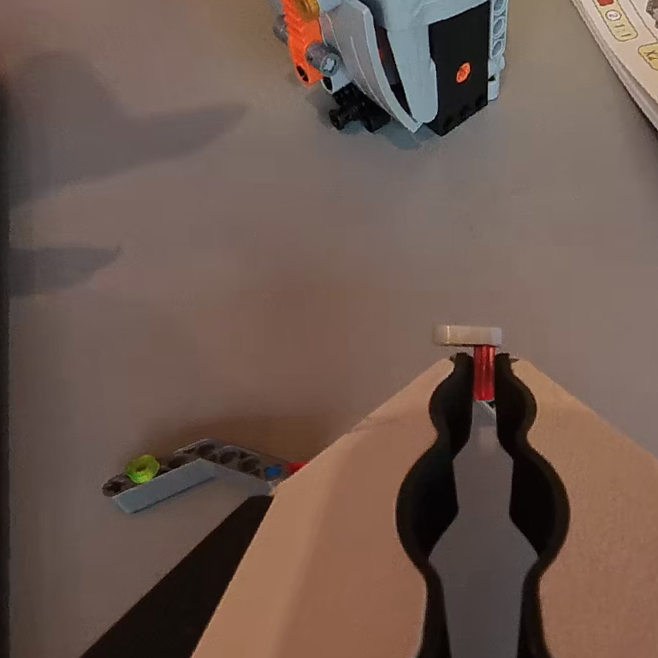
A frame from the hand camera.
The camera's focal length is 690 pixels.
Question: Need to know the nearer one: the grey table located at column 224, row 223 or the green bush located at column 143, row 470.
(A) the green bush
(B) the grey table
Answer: A

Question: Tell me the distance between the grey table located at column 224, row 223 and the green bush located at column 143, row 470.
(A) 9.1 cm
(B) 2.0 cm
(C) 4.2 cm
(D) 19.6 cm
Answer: A

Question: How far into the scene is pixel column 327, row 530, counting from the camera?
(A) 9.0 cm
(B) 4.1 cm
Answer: A

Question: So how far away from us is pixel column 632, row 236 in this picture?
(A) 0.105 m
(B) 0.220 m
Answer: B

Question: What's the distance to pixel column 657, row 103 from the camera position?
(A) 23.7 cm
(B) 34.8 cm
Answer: A

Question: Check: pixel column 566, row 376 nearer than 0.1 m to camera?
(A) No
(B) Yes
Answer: A

